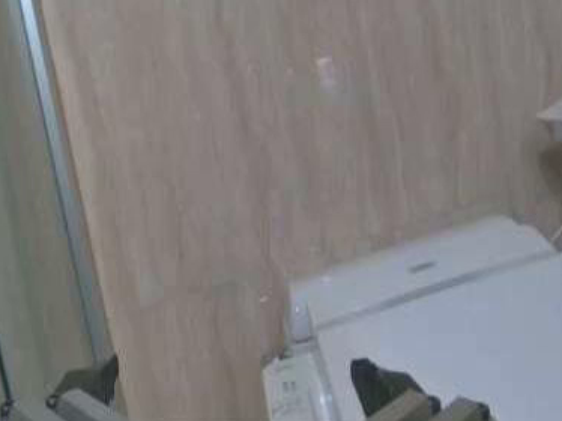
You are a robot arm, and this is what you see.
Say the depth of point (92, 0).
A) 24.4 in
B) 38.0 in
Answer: B
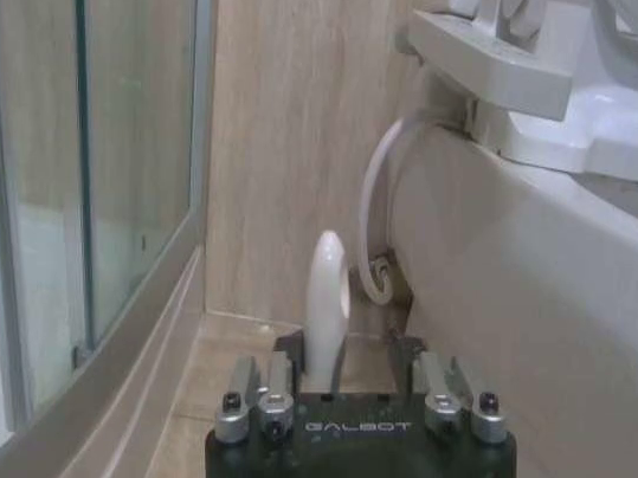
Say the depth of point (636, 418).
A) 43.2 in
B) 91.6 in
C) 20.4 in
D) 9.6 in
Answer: D
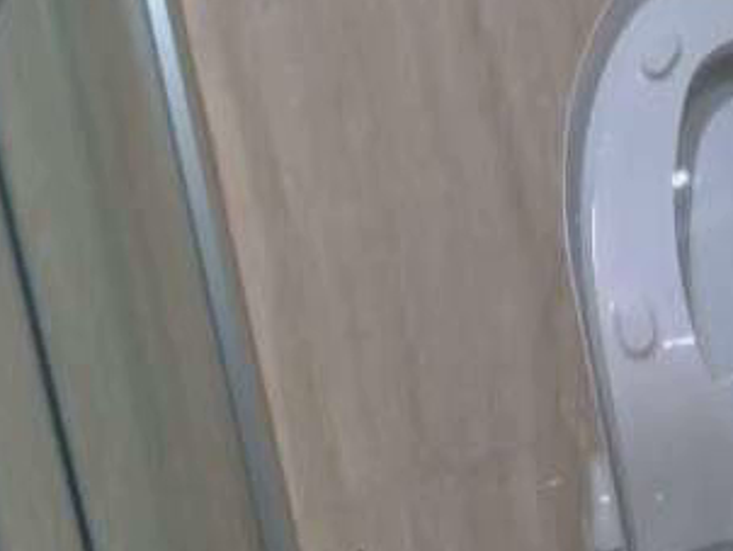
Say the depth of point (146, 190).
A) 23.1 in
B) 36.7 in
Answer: B
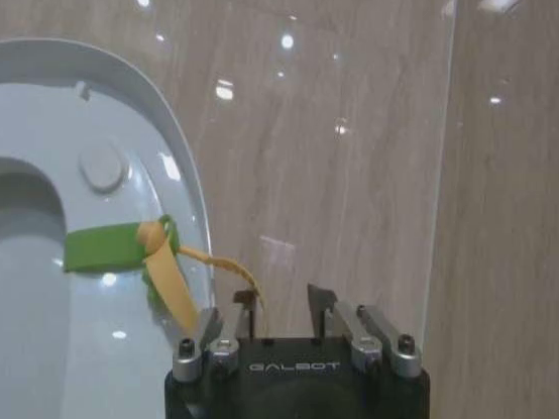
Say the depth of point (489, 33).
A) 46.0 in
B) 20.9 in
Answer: B
